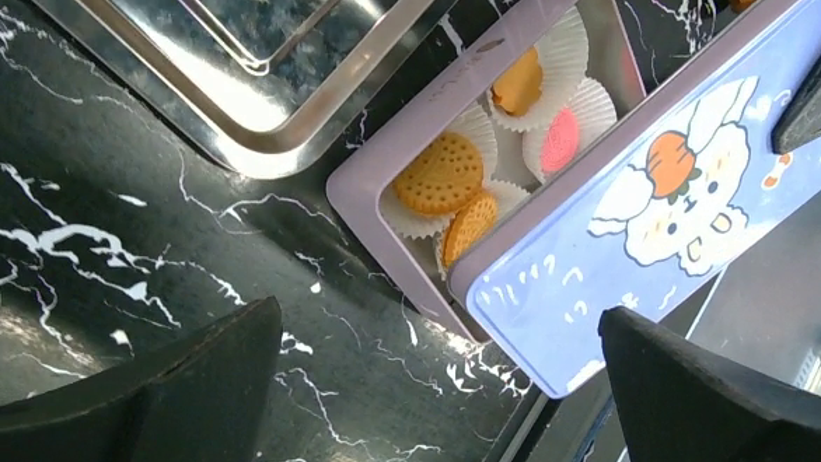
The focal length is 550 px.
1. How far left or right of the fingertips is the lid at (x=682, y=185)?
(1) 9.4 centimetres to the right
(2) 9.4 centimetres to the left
(1) 9.4 centimetres to the right
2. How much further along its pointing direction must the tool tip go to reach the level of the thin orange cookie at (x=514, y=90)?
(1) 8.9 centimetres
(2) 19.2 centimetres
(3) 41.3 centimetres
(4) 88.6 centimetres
(2) 19.2 centimetres
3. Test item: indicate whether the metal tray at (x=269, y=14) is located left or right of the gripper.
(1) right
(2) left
(2) left
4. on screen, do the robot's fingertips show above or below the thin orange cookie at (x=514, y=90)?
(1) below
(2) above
(1) below
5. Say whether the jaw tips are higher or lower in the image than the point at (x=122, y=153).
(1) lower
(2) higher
(1) lower
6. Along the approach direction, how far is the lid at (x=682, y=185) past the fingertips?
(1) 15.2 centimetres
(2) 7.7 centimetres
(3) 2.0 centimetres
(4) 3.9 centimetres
(2) 7.7 centimetres
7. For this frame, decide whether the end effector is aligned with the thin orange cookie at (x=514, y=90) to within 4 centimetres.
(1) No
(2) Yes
(1) No
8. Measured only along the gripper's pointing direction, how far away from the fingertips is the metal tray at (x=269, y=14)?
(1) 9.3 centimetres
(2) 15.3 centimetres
(2) 15.3 centimetres
